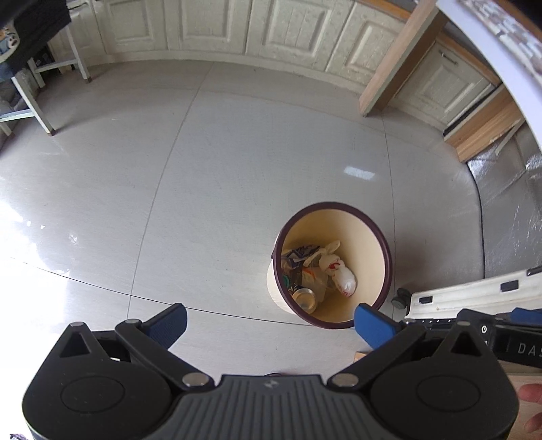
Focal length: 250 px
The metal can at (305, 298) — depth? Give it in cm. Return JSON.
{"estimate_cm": 56.6}
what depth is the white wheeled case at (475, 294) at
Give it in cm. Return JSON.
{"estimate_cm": 40.7}
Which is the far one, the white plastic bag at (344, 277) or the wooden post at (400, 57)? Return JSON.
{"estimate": "wooden post"}
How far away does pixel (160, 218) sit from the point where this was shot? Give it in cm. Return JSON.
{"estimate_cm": 68.8}
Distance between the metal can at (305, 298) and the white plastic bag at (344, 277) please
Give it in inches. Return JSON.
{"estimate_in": 4.3}
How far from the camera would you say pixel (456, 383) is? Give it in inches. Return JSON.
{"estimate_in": 1.7}
